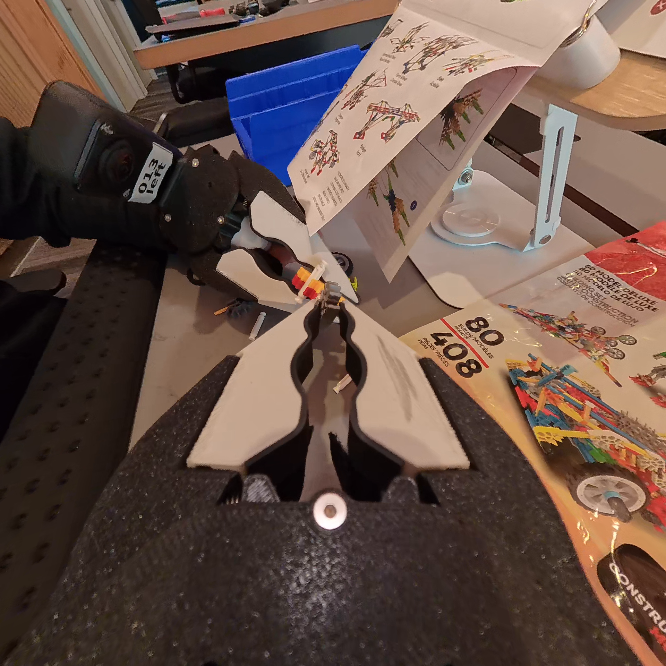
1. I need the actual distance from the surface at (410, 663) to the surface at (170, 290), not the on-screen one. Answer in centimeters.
They're about 37.5 centimeters apart.
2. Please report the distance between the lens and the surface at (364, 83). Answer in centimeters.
The depth is 21.5 centimeters.
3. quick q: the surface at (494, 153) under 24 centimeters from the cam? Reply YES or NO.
NO.
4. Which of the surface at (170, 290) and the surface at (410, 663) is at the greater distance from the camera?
It's the surface at (170, 290).
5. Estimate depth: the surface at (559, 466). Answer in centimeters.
Its depth is about 17.1 centimeters.
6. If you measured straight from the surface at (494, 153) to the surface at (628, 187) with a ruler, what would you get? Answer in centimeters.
About 17.1 centimeters, straight-line.
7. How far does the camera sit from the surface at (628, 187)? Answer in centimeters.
I'd say 33.5 centimeters.
